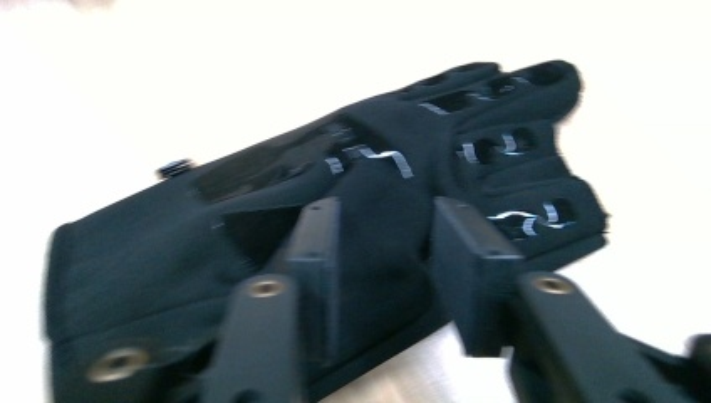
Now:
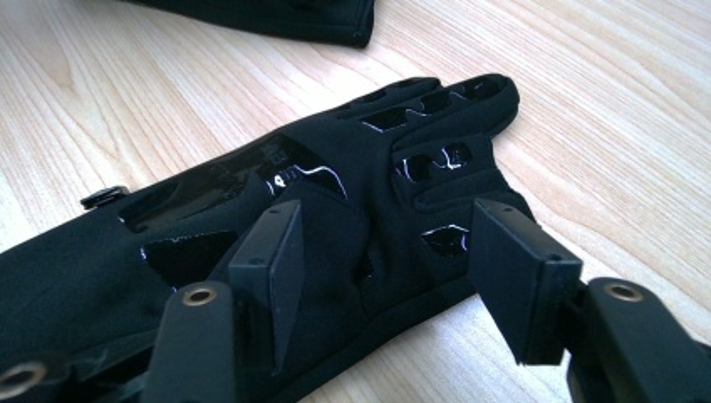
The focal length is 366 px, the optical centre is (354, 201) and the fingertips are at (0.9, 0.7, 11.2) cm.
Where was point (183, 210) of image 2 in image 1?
[252, 184]
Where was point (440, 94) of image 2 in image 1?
[501, 80]
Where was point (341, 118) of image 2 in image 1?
[405, 99]
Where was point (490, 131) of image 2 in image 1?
[553, 118]
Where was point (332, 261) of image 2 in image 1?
[397, 240]
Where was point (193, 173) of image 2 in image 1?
[259, 150]
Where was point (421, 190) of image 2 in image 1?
[486, 174]
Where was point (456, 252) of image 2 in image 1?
[522, 236]
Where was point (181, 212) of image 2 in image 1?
[250, 186]
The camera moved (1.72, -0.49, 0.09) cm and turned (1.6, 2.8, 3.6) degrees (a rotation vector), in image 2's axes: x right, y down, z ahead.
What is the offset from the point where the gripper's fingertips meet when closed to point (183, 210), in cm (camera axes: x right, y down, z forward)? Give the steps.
In image 1: (252, 184)
Lens distortion: small
Without the rotation = (252, 184) rotated by (-1.6, -2.8, -3.6) degrees = (232, 201)
Disparity in x = 232 - 183 = 49 px
Pixels from centre = 232 - 354 = -122 px
Depth = (focal length * move right - pixels from centre * move ahead) / disparity = (366 * 1.72 - (-122) * 0.09) / 49 = (629.52 - (-10.98)) / 49 = 640.5 / 49 = 13.1 cm
Right of the camera = (x - centre x) * depth / focal length = (183 - 354) * 13.1 / 366 = -6.1 cm
Down from the camera = (y - centre y) * depth / focal length = (210 - 201) * 13.1 / 366 = 0.3 cm
Offset = (right, down, depth) - fingertips = (-6.1, 0.3, 13.1) - (0.9, 0.7, 11.2) = (-7.0, -0.4, 1.9) cm
Between the fingers? no
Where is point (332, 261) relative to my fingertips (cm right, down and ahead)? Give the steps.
In image 1: (397, 240)
Lens distortion: small
Without the rotation = (397, 240) rotated by (-1.6, -2.8, -3.6) degrees = (382, 248)
Disparity in x = 382 - 332 = 50 px
Pixels from centre = 382 - 354 = 28 px
Depth = (focal length * move right - pixels from centre * move ahead) / disparity = (366 * 1.72 - 28 * 0.09) / 50 = (629.52 - 2.52) / 50 = 627 / 50 = 12.5 cm
Right of the camera = (x - centre x) * depth / focal length = (332 - 354) * 12.5 / 366 = -0.8 cm
Down from the camera = (y - centre y) * depth / focal length = (261 - 201) * 12.5 / 366 = 2.0 cm
Offset = (right, down, depth) - fingertips = (-0.8, 2.0, 12.5) - (0.9, 0.7, 11.2) = (-1.7, 1.3, 1.3) cm
Between the fingers? maybe
